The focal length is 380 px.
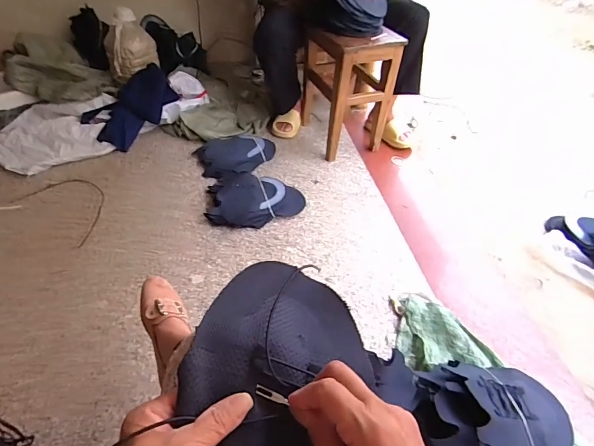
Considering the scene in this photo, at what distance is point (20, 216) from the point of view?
1.159 metres

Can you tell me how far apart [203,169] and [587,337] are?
123.5 cm

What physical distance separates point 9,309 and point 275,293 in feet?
3.012

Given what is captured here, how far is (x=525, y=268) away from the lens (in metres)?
1.198

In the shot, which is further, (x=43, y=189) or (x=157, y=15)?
(x=157, y=15)

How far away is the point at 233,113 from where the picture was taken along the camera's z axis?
5.370 feet

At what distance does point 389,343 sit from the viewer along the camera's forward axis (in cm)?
93.9

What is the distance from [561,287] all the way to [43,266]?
1.473 m

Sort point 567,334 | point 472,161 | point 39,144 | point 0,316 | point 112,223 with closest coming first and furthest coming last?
point 0,316 → point 567,334 → point 112,223 → point 39,144 → point 472,161

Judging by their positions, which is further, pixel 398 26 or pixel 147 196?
pixel 398 26

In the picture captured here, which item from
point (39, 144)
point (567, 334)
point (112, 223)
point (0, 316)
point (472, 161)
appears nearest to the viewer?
point (0, 316)

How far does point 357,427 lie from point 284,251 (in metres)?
0.889

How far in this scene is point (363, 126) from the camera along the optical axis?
5.315 feet

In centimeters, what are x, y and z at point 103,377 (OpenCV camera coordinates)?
(-43.8, 34.8, 83.8)

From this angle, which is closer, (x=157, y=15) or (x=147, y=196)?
(x=147, y=196)

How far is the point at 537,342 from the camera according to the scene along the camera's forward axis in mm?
993

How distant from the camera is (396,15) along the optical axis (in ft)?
4.657

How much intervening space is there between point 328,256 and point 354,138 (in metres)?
0.669

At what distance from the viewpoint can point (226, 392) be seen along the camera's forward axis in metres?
0.291

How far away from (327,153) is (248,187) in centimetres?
37.0

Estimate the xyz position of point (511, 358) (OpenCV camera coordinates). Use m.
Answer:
(0.492, 0.311, 0.923)

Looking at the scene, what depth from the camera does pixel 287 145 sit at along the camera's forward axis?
1533 mm

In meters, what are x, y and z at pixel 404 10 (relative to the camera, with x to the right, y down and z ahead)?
(0.380, -0.756, 1.399)
